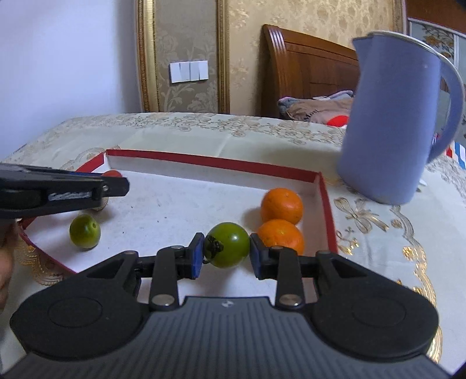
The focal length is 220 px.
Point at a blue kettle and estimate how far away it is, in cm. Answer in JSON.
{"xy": [387, 147], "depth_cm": 22.4}
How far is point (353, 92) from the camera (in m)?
1.345
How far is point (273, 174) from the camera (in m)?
0.261
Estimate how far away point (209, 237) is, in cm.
13.0
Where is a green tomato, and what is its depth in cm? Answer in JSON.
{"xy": [227, 242], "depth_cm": 12.6}
